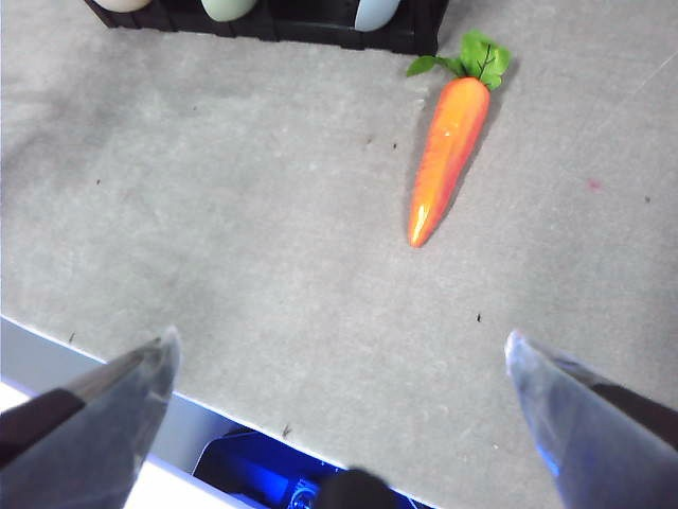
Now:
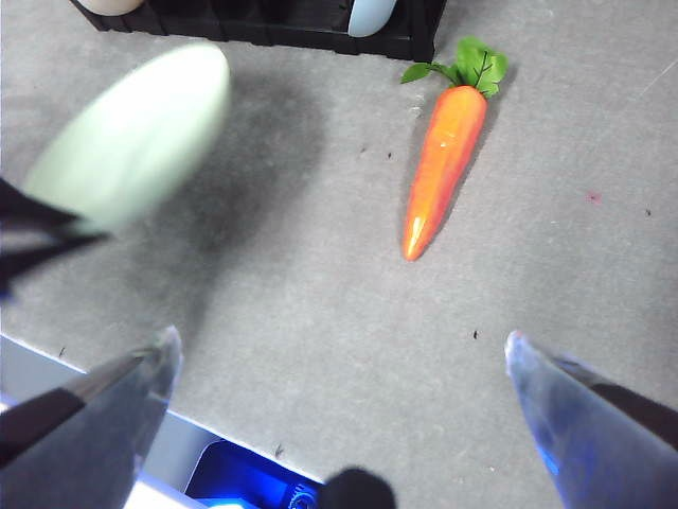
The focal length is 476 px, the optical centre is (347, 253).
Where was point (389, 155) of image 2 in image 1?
[394, 146]
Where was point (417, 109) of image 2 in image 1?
[422, 102]
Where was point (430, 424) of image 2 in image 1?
[435, 404]
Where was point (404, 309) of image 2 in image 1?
[409, 293]
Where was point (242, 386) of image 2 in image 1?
[250, 369]
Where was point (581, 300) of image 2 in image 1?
[582, 284]
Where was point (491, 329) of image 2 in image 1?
[494, 312]
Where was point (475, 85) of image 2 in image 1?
[478, 77]
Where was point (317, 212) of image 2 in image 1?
[324, 201]
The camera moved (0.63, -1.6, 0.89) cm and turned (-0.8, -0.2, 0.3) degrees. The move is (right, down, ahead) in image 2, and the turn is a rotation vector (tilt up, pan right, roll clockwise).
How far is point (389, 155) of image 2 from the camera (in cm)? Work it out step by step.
Same point in image 1: (394, 146)
Lens distortion: small
Without the rotation = (394, 146) rotated by (0.8, 0.2, -0.3) degrees = (395, 139)
Shift in y = 139 - 155 = -16 px
Pixels from centre = 139 - 253 = -114 px
Depth = (focal length × move down - pixels from centre × move ahead) / shift = (476 × (-1.6) - (-114) × 0.89) / (-16) = (-761.6 - (-101.46)) / (-16) = -660.14 / (-16) = 41.3 cm
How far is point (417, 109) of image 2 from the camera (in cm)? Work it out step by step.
Same point in image 1: (422, 102)
Lens distortion: small
Without the rotation = (422, 102) rotated by (0.8, 0.2, -0.3) degrees = (423, 94)
Shift in y = 94 - 109 = -15 px
Pixels from centre = 94 - 253 = -159 px
Depth = (focal length × move down - pixels from centre × move ahead) / shift = (476 × (-1.6) - (-159) × 0.89) / (-15) = (-761.6 - (-141.51)) / (-15) = -620.09 / (-15) = 41.3 cm
